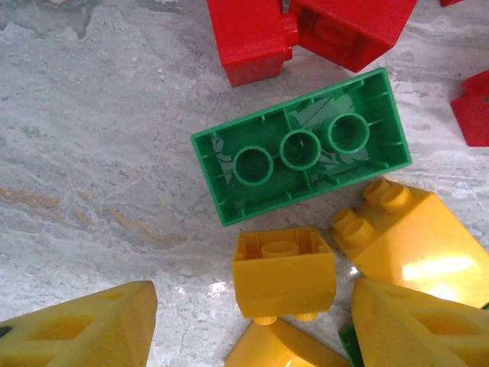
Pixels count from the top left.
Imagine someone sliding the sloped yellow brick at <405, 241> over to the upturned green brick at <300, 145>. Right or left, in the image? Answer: left
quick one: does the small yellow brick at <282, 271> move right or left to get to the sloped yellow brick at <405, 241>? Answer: right
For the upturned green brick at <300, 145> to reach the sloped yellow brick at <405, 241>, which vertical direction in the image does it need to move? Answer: down
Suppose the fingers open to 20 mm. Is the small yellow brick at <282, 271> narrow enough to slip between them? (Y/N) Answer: N
